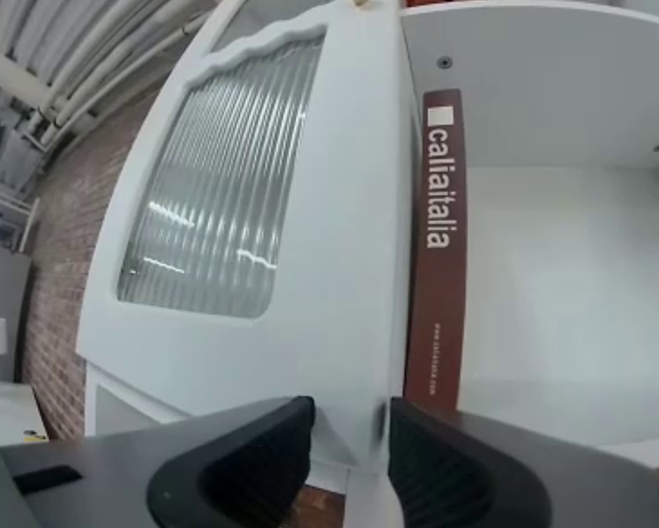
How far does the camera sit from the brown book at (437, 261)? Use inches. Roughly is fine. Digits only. 6
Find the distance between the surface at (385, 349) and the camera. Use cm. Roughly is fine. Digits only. 12
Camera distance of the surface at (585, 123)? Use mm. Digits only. 221
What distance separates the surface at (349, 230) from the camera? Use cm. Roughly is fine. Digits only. 13
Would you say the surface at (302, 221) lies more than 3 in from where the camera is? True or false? True
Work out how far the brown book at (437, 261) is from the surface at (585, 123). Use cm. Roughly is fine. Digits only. 30
